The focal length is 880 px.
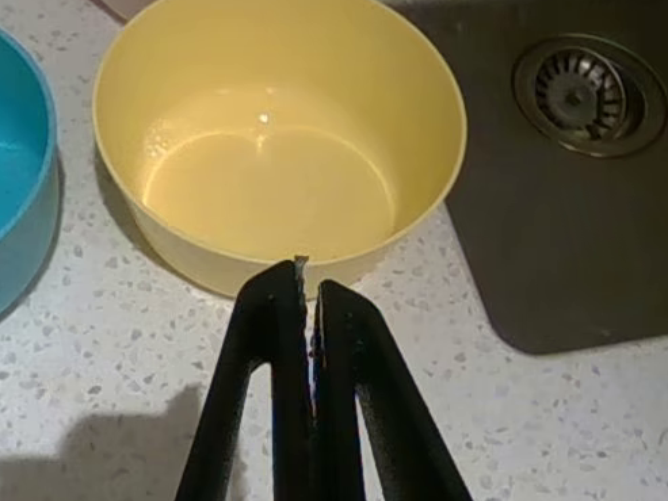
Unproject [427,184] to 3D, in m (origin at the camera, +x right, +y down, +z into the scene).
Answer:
(0.030, -0.021, 0.307)

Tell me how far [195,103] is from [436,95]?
8.8cm

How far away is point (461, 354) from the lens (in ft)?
0.981

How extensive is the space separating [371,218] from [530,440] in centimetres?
9.5

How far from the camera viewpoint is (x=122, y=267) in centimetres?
29.6

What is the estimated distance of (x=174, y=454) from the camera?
0.264m

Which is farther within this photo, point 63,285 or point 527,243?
point 527,243

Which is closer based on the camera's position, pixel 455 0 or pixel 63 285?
pixel 63 285

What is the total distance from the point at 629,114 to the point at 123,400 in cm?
53.3

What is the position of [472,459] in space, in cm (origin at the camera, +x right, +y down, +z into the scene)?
(4.3, 6.6, 27.9)

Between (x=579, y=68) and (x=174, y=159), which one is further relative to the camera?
(x=579, y=68)

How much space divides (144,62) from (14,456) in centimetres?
14.5

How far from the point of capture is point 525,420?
290 mm

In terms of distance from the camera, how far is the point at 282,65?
33.3cm

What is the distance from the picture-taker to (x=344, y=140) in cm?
33.8

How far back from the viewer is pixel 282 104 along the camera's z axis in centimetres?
33.6

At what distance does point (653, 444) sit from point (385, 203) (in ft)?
0.395

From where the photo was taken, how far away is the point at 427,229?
325 mm

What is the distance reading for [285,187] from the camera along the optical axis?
12.76 inches

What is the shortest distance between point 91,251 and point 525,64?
490 millimetres

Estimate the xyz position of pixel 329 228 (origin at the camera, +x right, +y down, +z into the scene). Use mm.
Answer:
(-2, -7, 319)
